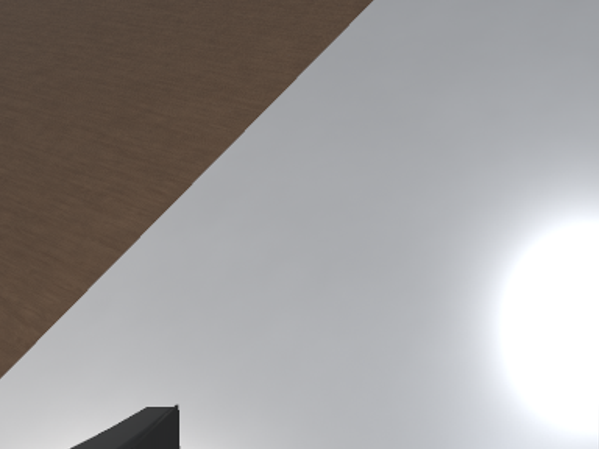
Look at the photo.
Is point (x=219, y=334) nearer the camera than point (x=425, y=384) is? Write 1 for yes and 0 for no.
Answer: 0
how far away is point (x=287, y=91) from the camera in this shot
Answer in centimeters.
Answer: Point (x=287, y=91) sits about 43.7 centimeters away.
Find out if point (x=49, y=353) is farther than 26 centimeters from the camera
Write 1 for yes and 0 for no.
Answer: 1
I want to know how far point (x=387, y=214) is from point (x=303, y=236). Answer in centimeters.
Answer: About 4.6 centimeters apart.
Estimate depth: point (x=387, y=214). Answer in centimeters.
Answer: Somewhere near 32.7 centimeters.
